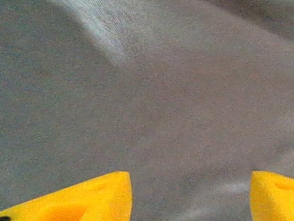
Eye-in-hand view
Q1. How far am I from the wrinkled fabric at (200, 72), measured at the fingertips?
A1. About 0.069 m

